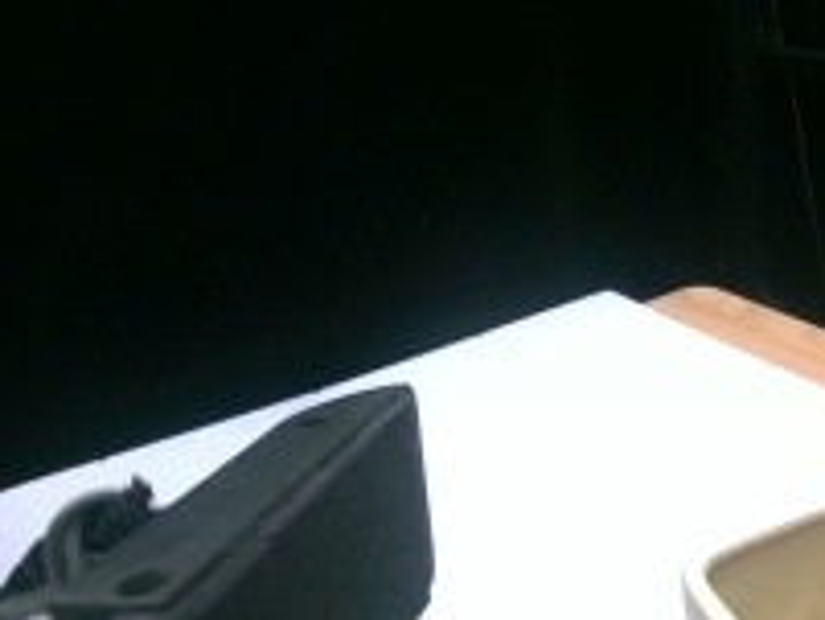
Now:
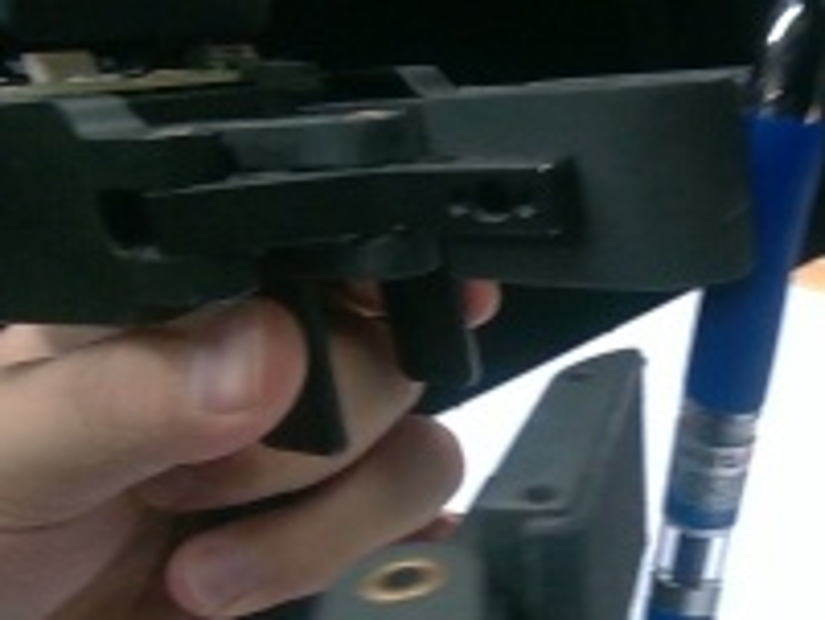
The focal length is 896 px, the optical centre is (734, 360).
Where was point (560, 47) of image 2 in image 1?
[460, 39]
